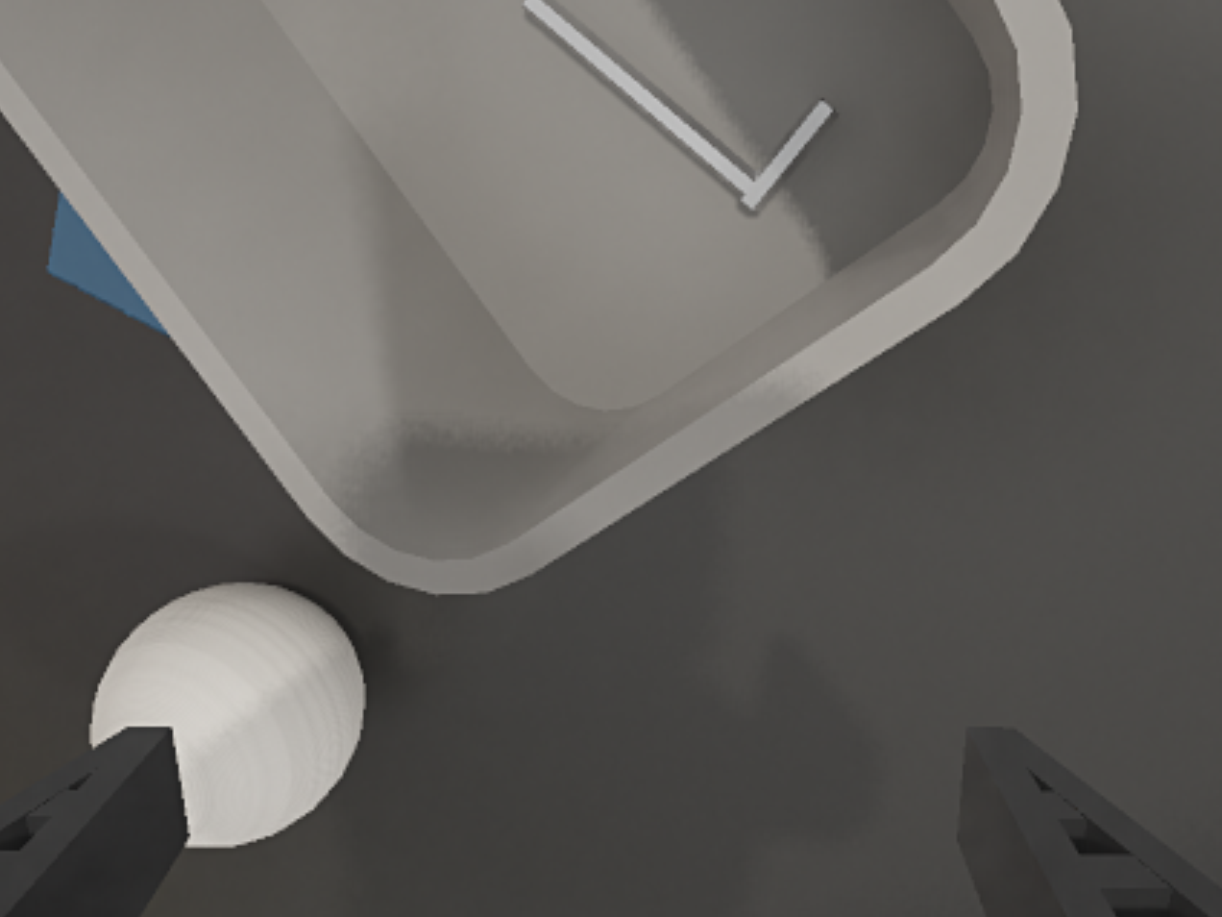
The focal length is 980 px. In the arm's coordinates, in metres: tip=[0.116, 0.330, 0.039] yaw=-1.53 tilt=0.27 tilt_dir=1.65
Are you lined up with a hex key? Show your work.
Hex key: at (678, 119)
Spot straight below the gripper: (755, 450)
Error right in the picture: about -0.013 m
Error up in the picture: about 0.060 m
Picture right, in the arm's axes = (cos(yaw), sin(yaw)) = (cos(-1.53), sin(-1.53)) = (0.041, -0.999)
Picture up, in the arm's axes = (-sin(yaw), cos(yaw)) = (0.999, 0.041)
Move = error right * picture right + error up * picture up = -0.013 * (0.041, -0.999) + 0.060 * (0.999, 0.041) = (0.059, 0.015) m
Goal = tip + move = (0.116, 0.330) + (0.059, 0.015) = (0.175, 0.345) m
Length of the move = sqrt(0.059^2 + 0.015^2) = 0.061 m
Lined up (within 0.02 m)? 0.061 >= 0.02, so no
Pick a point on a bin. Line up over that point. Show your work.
Bin: at (399, 105)
Spot straight below the gripper: (755, 450)
Error right in the picture: about -0.067 m
Error up in the picture: about 0.063 m
Picture right, in the arm's axes = (cos(yaw), sin(yaw)) = (cos(-1.53), sin(-1.53)) = (0.041, -0.999)
Picture up, in the arm's axes = (-sin(yaw), cos(yaw)) = (0.999, 0.041)
Move = error right * picture right + error up * picture up = -0.067 * (0.041, -0.999) + 0.063 * (0.999, 0.041) = (0.060, 0.070) m
Goal = tip + move = (0.116, 0.330) + (0.060, 0.070) = (0.176, 0.400) m
Length of the move = sqrt(0.060^2 + 0.070^2) = 0.092 m
Lined up before moving (within 0.02 m)? 0.092 >= 0.02, so no
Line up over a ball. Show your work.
Ball: at (240, 705)
Spot straight below the gripper: (755, 450)
Error right in the picture: about -0.089 m
Error up in the picture: about -0.044 m
Picture right, in the arm's axes = (cos(yaw), sin(yaw)) = (cos(-1.53), sin(-1.53)) = (0.041, -0.999)
Picture up, in the arm's axes = (-sin(yaw), cos(yaw)) = (0.999, 0.041)
Move = error right * picture right + error up * picture up = -0.089 * (0.041, -0.999) + (-0.044) * (0.999, 0.041) = (-0.048, 0.087) m
Goal = tip + move = (0.116, 0.330) + (-0.048, 0.087) = (0.068, 0.417) m
Length of the move = sqrt((-0.048)^2 + 0.087^2) = 0.099 m
Lined up before moving (within 0.02 m)? 0.099 >= 0.02, so no
